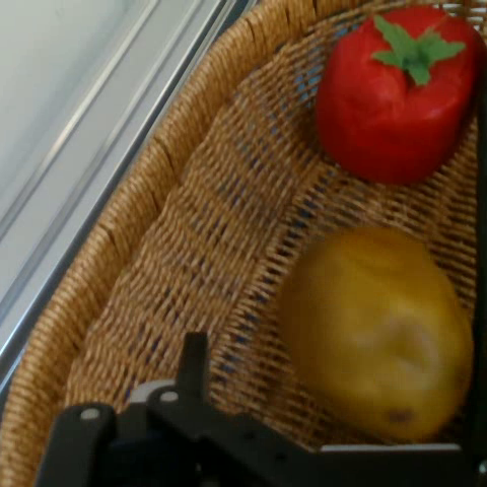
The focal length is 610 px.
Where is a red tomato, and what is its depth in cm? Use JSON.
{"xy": [395, 90], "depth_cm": 25.8}
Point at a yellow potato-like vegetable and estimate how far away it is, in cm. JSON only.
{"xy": [377, 345], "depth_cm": 20.7}
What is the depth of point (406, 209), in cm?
30.3
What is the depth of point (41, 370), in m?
0.22
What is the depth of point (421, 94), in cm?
25.7
